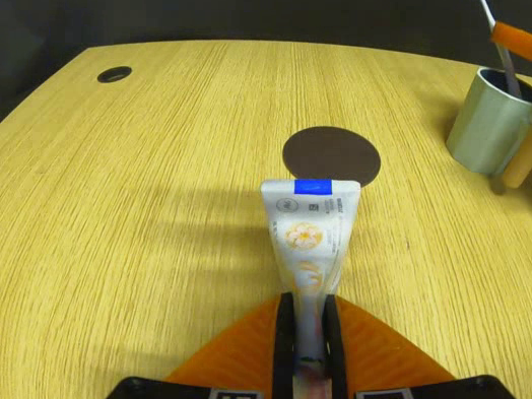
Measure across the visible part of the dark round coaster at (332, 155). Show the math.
Actual size: about 10.2 cm
Edges: (283, 149), (380, 160)
Size in pixels = sqrt((380 - 283)^2 + (160 - 149)^2) = 98 px
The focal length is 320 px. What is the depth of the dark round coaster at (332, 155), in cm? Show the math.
Distance from the camera = focal length * actual size / size in pixels = 320 * 10.2 / 98 = 33.3 cm
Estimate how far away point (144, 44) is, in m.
0.576
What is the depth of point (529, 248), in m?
0.254
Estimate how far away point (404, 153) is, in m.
0.348
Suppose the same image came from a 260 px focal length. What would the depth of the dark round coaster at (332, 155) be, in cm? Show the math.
Distance from the camera = focal length * actual size / size in pixels = 260 * 10.2 / 98 = 27.1 cm
